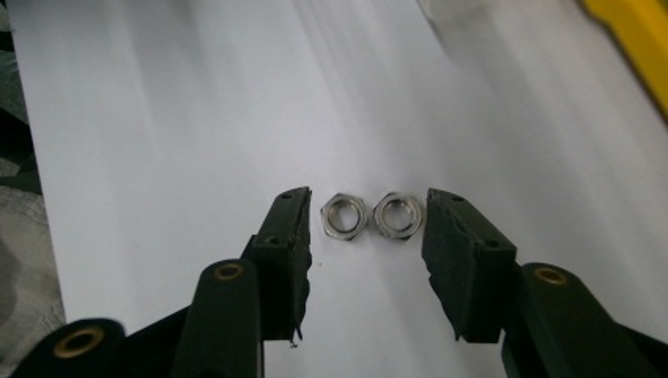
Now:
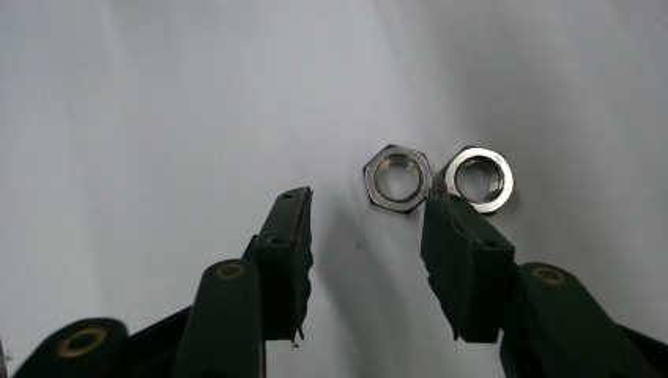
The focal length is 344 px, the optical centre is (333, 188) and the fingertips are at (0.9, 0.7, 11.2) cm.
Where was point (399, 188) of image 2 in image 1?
[347, 222]
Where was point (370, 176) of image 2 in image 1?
[325, 215]
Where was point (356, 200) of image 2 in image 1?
[318, 231]
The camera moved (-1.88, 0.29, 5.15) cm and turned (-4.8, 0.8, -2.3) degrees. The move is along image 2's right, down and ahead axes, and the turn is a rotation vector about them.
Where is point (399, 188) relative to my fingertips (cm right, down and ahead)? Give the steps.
Match in image 1: (347, 222)
Lens distortion: small
With the camera's turn undone = (347, 222) rotated by (4.8, -0.8, 2.3) degrees = (341, 194)
Disparity in x = 341 - 399 = -58 px
Pixels from centre = 341 - 333 = 8 px
Depth = (focal length * move right - pixels from centre * move ahead) / disparity = (344 * (-1.88) - 8 * 5.15) / (-58) = (-646.72 - 41.2) / (-58) = -687.92 / (-58) = 11.9 cm
Right of the camera = (x - centre x) * depth / focal length = (399 - 333) * 11.9 / 344 = 2.3 cm
Down from the camera = (y - centre y) * depth / focal length = (188 - 188) * 11.9 / 344 = 0.0 cm
From the fingertips = (right, down, depth) - fingertips = (2.3, 0.0, 11.9) - (0.9, 0.7, 11.2) = (1.4, -0.7, 0.7) cm
Would closing now pinch that exact spot? maybe
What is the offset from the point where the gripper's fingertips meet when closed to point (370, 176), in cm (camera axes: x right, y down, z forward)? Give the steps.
Match in image 1: (325, 215)
Lens distortion: small
With the camera's turn undone = (325, 215) rotated by (4.8, -0.8, 2.3) degrees = (320, 186)
Disparity in x = 320 - 370 = -50 px
Pixels from centre = 320 - 333 = -13 px
Depth = (focal length * move right - pixels from centre * move ahead) / disparity = (344 * (-1.88) - (-13) * 5.15) / (-50) = (-646.72 - (-66.95)) / (-50) = -579.77 / (-50) = 11.6 cm
Right of the camera = (x - centre x) * depth / focal length = (370 - 333) * 11.6 / 344 = 1.2 cm
Down from the camera = (y - centre y) * depth / focal length = (176 - 188) * 11.6 / 344 = -0.4 cm
From the fingertips = (right, down, depth) - fingertips = (1.2, -0.4, 11.6) - (0.9, 0.7, 11.2) = (0.3, -1.1, 0.4) cm
Would closing now pinch that exact spot? maybe
